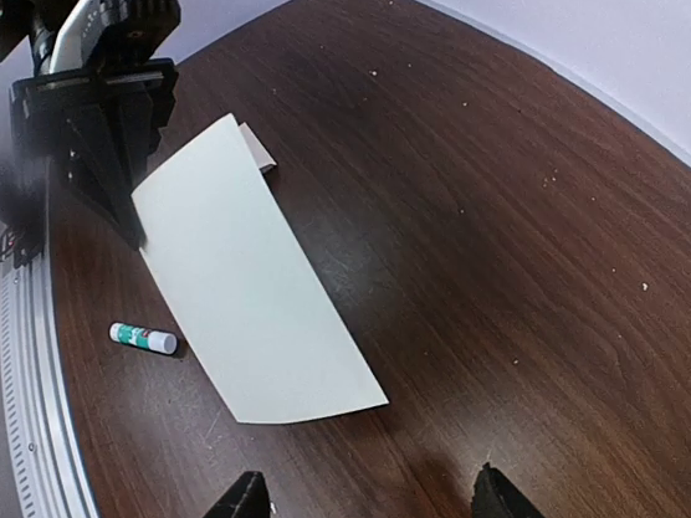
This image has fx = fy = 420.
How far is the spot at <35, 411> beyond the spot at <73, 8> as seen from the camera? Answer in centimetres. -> 20.0
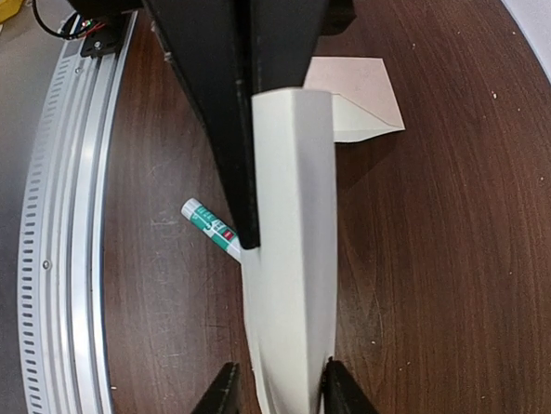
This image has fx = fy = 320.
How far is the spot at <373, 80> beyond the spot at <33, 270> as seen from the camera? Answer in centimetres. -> 7.2
